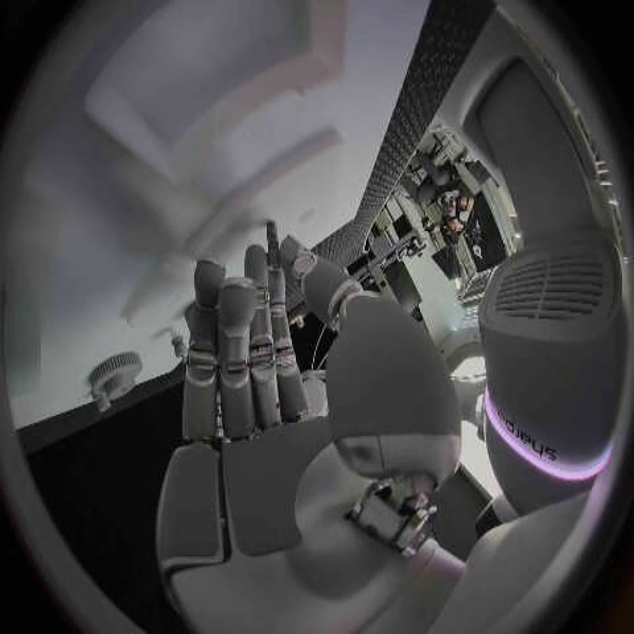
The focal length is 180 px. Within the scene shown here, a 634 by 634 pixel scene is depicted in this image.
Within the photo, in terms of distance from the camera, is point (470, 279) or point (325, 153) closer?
point (325, 153)

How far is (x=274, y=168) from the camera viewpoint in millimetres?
87

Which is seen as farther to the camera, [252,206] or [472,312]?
[472,312]

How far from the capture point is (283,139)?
7.3cm

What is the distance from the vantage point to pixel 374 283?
3.961 feet

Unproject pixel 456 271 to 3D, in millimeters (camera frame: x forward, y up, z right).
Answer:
(2411, 607, 2456)

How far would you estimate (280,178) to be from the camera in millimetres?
97

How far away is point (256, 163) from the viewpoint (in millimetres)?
77

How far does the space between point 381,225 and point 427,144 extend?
148.8 cm

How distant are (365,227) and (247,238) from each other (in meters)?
0.295

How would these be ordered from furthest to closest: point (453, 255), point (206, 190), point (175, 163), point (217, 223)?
point (453, 255) → point (217, 223) → point (206, 190) → point (175, 163)

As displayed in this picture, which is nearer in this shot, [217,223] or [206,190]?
[206,190]

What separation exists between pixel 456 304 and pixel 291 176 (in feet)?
14.010

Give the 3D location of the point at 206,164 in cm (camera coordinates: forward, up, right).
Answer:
(6.0, 5.4, -4.7)

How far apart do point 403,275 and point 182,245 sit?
1430 millimetres

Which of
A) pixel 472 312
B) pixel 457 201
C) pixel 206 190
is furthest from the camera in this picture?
pixel 472 312

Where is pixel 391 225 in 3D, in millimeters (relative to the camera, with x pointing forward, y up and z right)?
(1410, 644, 704)

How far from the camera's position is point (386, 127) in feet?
0.339

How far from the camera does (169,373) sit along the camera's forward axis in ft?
0.919

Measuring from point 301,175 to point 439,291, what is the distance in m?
3.948

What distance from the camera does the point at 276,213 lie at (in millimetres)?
125

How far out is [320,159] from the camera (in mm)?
101

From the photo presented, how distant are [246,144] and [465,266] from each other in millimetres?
3888
